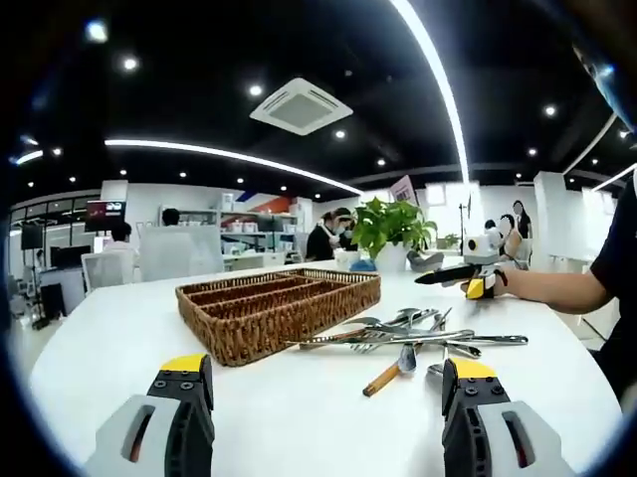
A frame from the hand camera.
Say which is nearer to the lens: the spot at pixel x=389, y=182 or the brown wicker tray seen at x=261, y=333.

the brown wicker tray seen at x=261, y=333

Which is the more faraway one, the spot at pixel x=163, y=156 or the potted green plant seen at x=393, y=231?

the spot at pixel x=163, y=156

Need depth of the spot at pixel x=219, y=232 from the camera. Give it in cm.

around 100.6 centimetres

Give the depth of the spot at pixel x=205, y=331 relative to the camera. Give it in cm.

around 19.3 centimetres

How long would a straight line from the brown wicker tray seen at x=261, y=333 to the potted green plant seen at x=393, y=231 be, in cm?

around 68.9 centimetres

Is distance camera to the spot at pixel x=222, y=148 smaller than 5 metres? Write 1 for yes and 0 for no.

1

